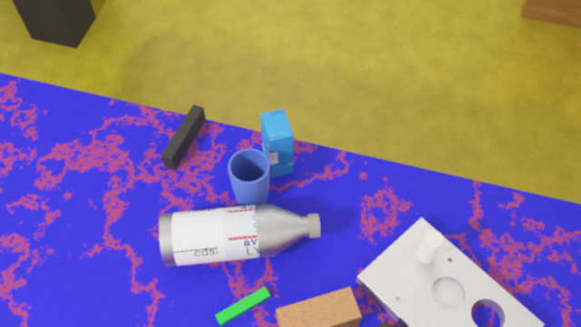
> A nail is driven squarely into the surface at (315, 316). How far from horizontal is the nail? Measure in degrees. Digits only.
90
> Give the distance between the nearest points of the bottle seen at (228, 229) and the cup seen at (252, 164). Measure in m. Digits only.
0.010
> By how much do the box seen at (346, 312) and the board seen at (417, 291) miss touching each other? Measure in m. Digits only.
0.022
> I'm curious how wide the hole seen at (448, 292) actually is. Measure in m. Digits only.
0.041
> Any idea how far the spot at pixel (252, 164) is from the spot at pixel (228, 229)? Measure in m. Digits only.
0.105
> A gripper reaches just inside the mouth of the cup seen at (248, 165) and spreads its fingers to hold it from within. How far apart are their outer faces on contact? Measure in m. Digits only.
0.046
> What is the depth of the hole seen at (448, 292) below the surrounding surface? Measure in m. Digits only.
0.010
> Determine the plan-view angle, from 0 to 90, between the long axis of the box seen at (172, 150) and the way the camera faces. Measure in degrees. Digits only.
22
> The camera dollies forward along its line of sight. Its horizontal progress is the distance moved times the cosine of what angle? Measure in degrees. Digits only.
58
